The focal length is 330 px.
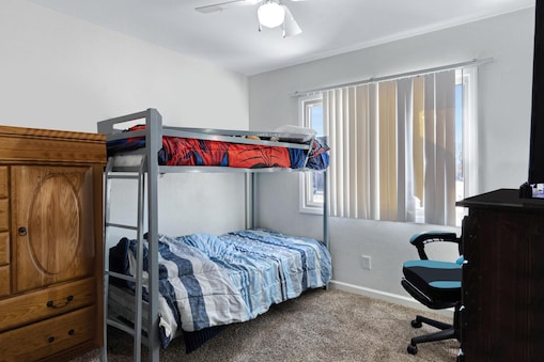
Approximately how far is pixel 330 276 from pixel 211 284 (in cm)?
148

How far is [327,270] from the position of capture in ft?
10.3

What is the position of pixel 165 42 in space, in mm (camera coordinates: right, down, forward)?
(-931, -1215, 2874)

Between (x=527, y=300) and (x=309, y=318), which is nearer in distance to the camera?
(x=527, y=300)

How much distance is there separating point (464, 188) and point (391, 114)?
0.83m

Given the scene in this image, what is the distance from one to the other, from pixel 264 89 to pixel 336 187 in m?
1.42

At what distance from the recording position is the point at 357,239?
3.14m

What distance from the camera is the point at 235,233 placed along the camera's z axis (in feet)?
11.7

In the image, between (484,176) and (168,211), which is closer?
(484,176)

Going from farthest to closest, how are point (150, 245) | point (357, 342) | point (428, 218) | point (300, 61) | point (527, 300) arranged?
point (300, 61) → point (428, 218) → point (357, 342) → point (150, 245) → point (527, 300)

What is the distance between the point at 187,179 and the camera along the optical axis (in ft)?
10.6

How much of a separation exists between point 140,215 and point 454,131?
2.32 meters

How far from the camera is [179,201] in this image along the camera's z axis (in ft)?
10.3

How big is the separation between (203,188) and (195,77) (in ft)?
3.67

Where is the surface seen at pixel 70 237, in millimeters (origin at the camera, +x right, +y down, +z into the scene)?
(-944, 264, 1572)

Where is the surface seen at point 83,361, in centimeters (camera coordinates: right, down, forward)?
(-117, 112, 211)

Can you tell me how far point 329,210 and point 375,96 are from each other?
1.16 m

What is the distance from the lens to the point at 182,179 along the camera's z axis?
3172 millimetres

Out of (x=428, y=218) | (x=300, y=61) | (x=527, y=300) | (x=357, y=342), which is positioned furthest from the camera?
(x=300, y=61)

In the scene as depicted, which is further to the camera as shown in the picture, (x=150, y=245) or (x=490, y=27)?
(x=490, y=27)

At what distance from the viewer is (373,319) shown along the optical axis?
2607mm

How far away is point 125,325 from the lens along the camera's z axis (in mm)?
2108

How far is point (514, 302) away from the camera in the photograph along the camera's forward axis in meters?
0.84
